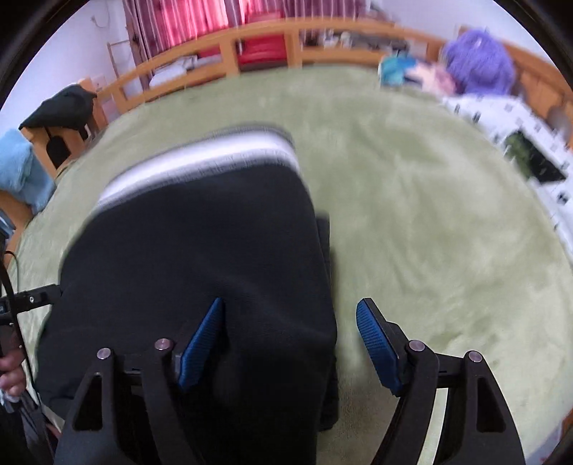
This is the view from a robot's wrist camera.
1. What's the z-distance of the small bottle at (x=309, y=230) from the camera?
Not in this picture
2. What distance separates the bed cover at (x=430, y=233) from the camera?
Roughly 7.5 in
